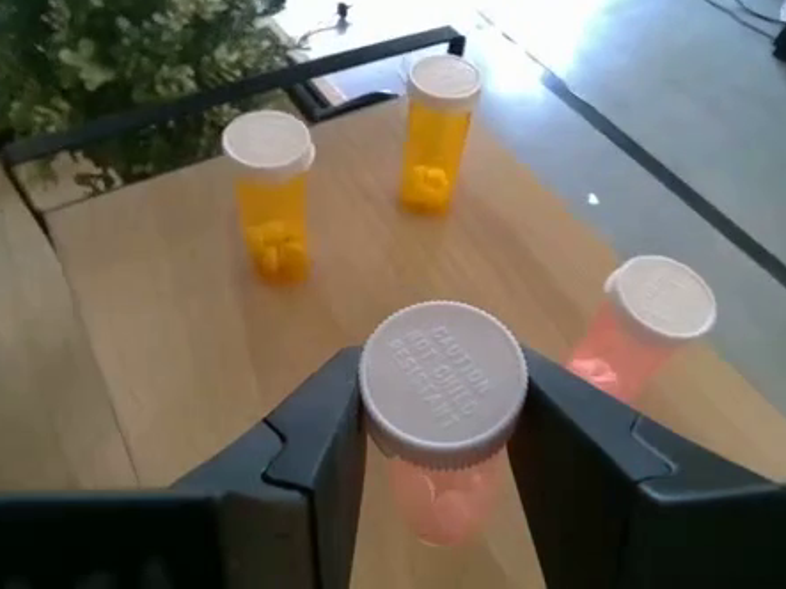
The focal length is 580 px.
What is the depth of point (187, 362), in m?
0.194
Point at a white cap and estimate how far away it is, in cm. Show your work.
Location: (442, 369)
Endpoints: (361, 384), (526, 384)
Size in pixels = 526 − 361 = 165 px
Actual size ≈ 2.5 cm
Depth = focal length × actual size / size in pixels = 580 × 2.5 / 165 = 8.8 cm
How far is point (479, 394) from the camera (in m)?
0.086
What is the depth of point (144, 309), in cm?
20.5
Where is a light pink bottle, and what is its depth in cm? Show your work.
Location: (655, 313)
Endpoints: (608, 296), (668, 356)
Size in pixels = √((668 − 608)² + (356 − 296)²) = 85 px
Actual size ≈ 2.2 cm
Depth = focal length × actual size / size in pixels = 580 × 2.2 / 85 = 15.0 cm
